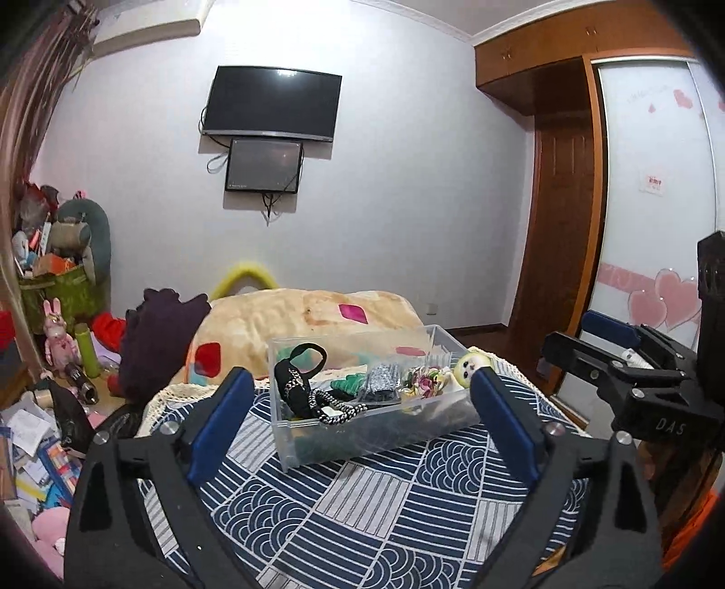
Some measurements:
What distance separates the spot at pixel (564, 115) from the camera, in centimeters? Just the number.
147.2
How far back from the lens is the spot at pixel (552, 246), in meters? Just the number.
1.820
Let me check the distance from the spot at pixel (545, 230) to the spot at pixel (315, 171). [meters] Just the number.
1.809
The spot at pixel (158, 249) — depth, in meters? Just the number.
1.245
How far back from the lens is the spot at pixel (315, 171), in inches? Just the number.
57.0
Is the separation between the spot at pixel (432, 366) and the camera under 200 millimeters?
no
